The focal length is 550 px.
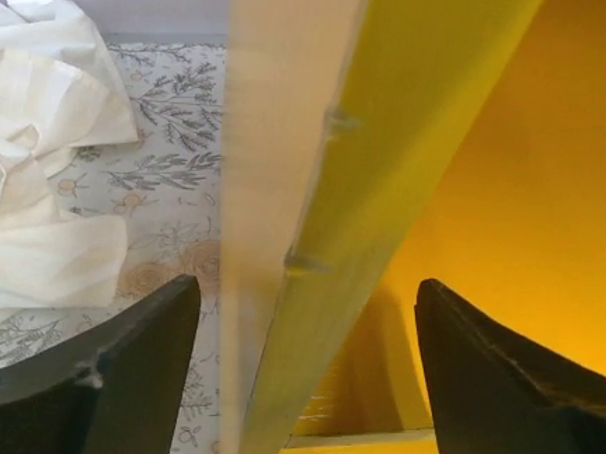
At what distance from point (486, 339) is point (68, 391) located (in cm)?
7.0

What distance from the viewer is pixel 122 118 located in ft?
1.353

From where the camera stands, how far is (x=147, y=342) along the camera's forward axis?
0.361 ft

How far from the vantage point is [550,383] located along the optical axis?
0.079 meters

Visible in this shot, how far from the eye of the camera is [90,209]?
1.262 feet

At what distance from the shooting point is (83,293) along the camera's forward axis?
32.4cm

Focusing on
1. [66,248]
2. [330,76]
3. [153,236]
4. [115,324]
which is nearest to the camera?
[330,76]

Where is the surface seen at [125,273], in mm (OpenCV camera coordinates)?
(-117, 31, 363)

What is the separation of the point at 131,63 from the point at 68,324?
241mm

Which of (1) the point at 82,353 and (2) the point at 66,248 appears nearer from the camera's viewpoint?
(1) the point at 82,353

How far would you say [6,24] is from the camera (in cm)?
43.3

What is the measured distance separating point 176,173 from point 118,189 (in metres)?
0.044

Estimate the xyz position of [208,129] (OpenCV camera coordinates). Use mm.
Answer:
(-76, -79, 443)

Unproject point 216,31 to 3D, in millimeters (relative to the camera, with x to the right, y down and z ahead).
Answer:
(-81, -184, 512)

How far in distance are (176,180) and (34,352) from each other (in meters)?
0.153

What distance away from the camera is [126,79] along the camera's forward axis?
46.0cm

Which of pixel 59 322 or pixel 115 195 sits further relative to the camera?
pixel 115 195

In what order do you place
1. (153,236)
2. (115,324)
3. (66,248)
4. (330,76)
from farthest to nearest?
1. (153,236)
2. (66,248)
3. (115,324)
4. (330,76)

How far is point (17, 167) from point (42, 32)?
14.7 cm

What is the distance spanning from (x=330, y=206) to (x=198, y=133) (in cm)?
38.3

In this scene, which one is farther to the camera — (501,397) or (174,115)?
(174,115)

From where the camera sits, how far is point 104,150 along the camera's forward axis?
0.415 metres

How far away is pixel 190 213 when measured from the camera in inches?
15.55
